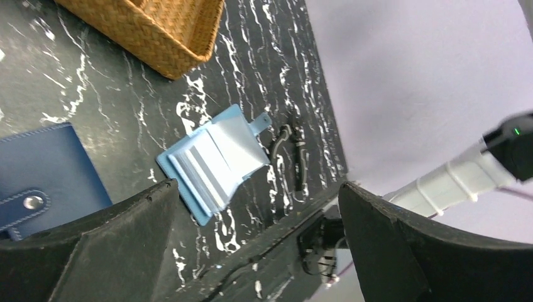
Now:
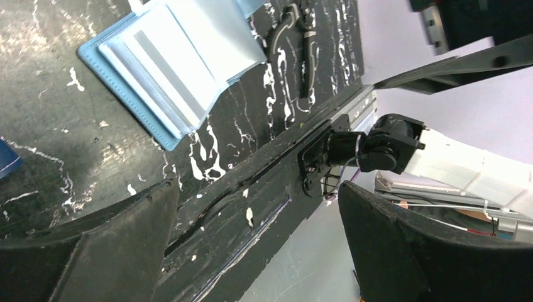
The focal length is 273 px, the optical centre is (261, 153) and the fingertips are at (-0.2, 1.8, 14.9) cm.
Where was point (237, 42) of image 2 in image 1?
[249, 151]
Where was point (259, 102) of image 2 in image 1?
[264, 193]
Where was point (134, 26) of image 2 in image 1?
[189, 143]
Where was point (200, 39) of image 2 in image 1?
[225, 149]
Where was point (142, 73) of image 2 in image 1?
[192, 171]
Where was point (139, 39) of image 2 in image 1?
[192, 151]
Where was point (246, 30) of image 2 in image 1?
[255, 143]
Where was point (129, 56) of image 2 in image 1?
[186, 161]
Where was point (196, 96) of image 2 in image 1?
[222, 186]
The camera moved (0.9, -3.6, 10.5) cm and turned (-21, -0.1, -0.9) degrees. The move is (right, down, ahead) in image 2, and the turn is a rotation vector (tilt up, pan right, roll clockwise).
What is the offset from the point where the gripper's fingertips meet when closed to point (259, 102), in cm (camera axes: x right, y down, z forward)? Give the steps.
Same point in image 1: (264, 193)
Lens distortion: small
Without the rotation = (264, 193) rotated by (21, 0.1, 0.9) degrees = (265, 92)
Shift in y = 92 − 102 = -10 px
Pixels from centre = 92 − 153 = -61 px
Depth = (focal length × move down − pixels from centre × move ahead) / shift = (273 × (-3.6) − (-61) × 10.5) / (-10) = (-982.8 − (-640.5)) / (-10) = -342.3 / (-10) = 34.2 cm
Right of the camera = (x − centre x) × depth / focal length = (259 − 261) × 34.2 / 273 = -0.3 cm
Down from the camera = (y − centre y) × depth / focal length = (102 − 153) × 34.2 / 273 = -6.4 cm
Offset = (right, down, depth) − fingertips = (-0.3, -6.4, 34.2) − (-0.2, 1.8, 14.9) = (-0.1, -8.2, 19.3) cm
Between the fingers? no
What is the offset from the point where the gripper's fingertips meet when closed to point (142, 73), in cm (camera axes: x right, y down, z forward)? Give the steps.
Same point in image 1: (192, 171)
Lens distortion: small
Without the rotation = (192, 171) rotated by (21, 0.1, 0.9) degrees = (190, 67)
Shift in x = 190 − 142 = 48 px
Pixels from centre = 190 − 261 = -71 px
Depth = (focal length × move right − pixels from centre × move ahead) / shift = (273 × 0.9 − (-71) × 10.5) / 48 = (245.7 − (-745.5)) / 48 = 991.2 / 48 = 20.7 cm
Right of the camera = (x − centre x) × depth / focal length = (142 − 261) × 20.7 / 273 = -9.0 cm
Down from the camera = (y − centre y) × depth / focal length = (73 − 153) × 20.7 / 273 = -6.1 cm
Offset = (right, down, depth) − fingertips = (-9.0, -6.1, 20.7) − (-0.2, 1.8, 14.9) = (-8.8, -7.9, 5.8) cm
Between the fingers? no
